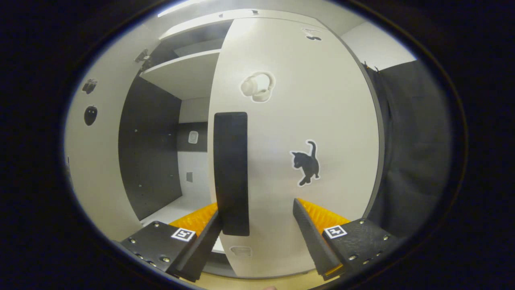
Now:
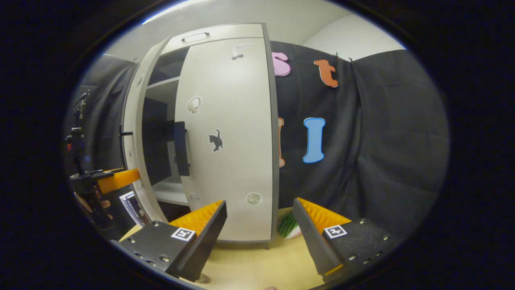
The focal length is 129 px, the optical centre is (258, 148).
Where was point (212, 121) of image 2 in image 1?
[299, 122]
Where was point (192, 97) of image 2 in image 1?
[252, 72]
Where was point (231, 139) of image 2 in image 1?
[332, 161]
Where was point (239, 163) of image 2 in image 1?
[334, 200]
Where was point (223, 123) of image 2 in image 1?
[320, 128]
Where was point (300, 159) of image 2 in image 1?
hidden
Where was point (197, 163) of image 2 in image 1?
[258, 207]
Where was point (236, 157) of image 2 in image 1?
[333, 191]
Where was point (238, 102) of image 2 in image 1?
[338, 96]
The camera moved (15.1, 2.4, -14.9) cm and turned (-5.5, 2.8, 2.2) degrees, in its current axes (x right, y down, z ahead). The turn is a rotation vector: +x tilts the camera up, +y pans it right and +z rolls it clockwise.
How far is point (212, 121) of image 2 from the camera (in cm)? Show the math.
Match in image 1: (299, 122)
Lens distortion: too large to triangulate
Estimated depth ~ 28.9 cm
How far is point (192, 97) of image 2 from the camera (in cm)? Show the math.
Match in image 1: (252, 72)
Lens distortion: too large to triangulate
Estimated depth ~ 27.6 cm
